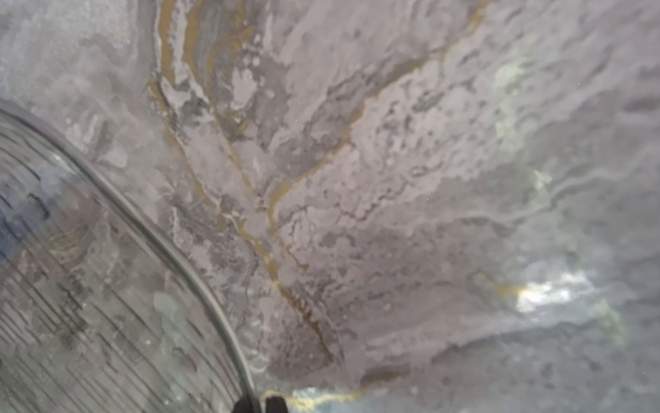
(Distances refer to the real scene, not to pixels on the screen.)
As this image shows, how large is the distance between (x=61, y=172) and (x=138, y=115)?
3.3 cm

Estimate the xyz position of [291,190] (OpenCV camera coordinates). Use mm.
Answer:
(-10, -4, 89)

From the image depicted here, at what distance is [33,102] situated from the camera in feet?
0.31

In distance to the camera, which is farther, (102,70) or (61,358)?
(61,358)

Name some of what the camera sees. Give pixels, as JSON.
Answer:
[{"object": "clear grey glass plate", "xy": [42, 321]}]

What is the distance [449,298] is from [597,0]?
56mm

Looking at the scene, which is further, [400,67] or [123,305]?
[123,305]

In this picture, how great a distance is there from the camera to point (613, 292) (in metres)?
0.08

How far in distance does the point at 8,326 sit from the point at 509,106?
16.6 centimetres

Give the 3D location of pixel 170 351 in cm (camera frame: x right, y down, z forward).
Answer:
(-4.8, 4.1, 10.8)

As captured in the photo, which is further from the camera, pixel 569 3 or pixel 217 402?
pixel 217 402

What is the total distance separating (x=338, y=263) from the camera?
0.300 feet

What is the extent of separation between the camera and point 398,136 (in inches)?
3.24

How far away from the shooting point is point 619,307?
0.278 ft

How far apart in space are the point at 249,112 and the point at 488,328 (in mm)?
68

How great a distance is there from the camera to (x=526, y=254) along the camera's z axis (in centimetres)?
8.5

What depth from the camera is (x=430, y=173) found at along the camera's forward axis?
0.08m

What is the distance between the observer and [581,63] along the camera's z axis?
0.245 feet
